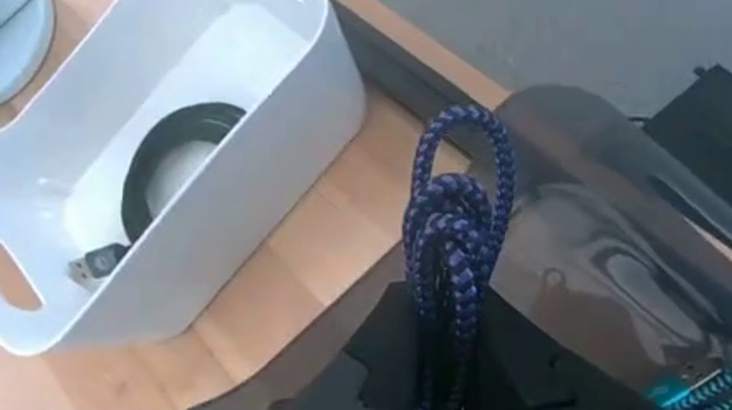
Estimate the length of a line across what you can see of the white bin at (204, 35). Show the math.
Real size ≈ 14.4 cm
Opposite edges: (63, 64), (249, 253)
Size in the image = √((249 - 63)² + (253 - 64)²) = 265 px
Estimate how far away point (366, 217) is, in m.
0.269
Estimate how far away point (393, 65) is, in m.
0.263
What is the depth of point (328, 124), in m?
0.251
